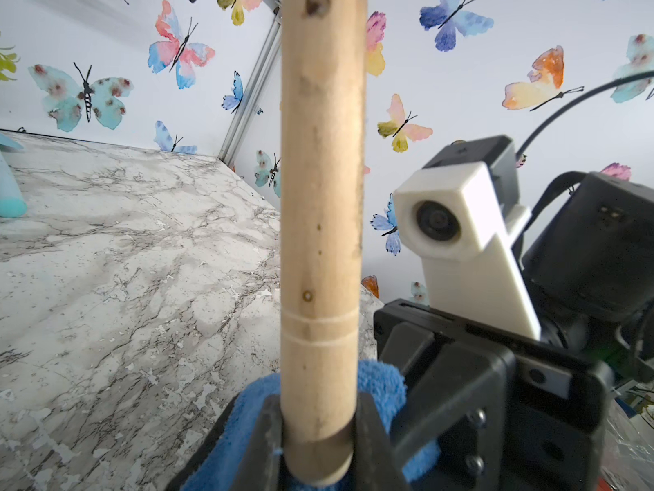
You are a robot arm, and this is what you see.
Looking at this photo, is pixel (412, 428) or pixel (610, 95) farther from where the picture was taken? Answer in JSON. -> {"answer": "pixel (610, 95)"}
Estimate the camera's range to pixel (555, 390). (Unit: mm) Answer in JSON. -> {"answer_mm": 104}
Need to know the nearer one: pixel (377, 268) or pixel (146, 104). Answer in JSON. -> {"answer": "pixel (146, 104)"}
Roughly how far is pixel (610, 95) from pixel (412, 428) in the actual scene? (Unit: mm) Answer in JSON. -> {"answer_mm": 739}
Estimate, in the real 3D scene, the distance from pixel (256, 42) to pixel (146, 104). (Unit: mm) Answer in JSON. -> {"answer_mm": 313}
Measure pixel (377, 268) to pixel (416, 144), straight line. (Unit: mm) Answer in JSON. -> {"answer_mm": 296}
